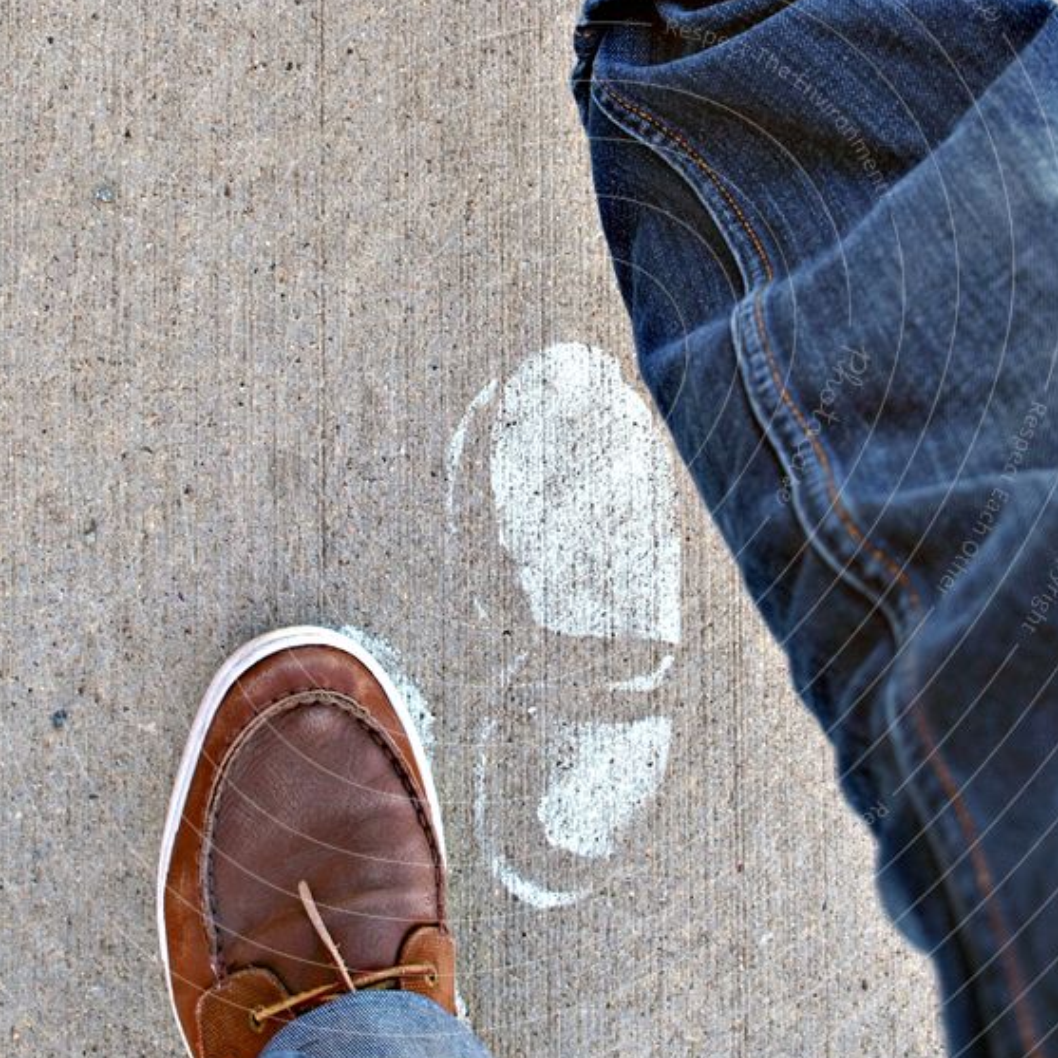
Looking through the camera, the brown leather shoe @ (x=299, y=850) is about 87 cm away.
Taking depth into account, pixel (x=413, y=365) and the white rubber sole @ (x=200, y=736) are 17 cm apart.
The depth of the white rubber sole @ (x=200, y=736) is 85 cm.
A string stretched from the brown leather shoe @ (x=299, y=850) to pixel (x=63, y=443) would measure 19 cm.
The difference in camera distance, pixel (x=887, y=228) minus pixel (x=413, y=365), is -15 cm.
